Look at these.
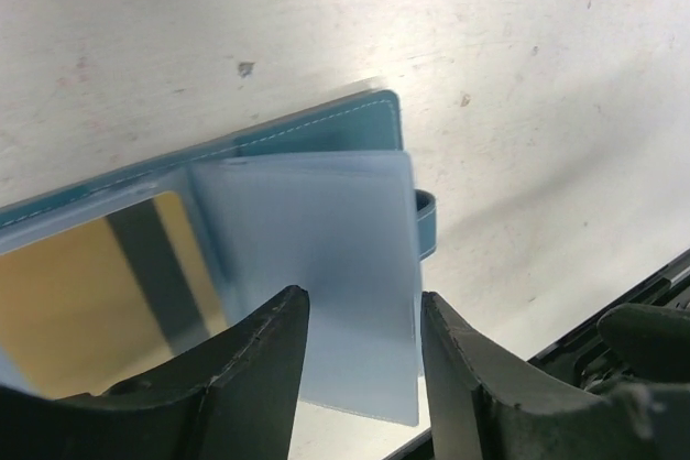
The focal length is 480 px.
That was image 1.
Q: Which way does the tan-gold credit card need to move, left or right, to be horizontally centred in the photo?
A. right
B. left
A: A
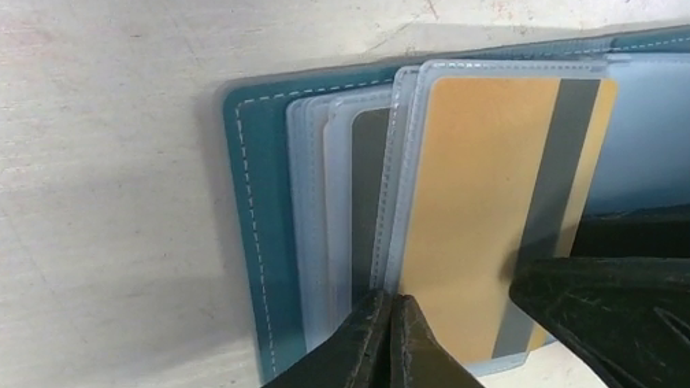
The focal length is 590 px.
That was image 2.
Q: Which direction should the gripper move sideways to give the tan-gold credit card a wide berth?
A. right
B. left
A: B
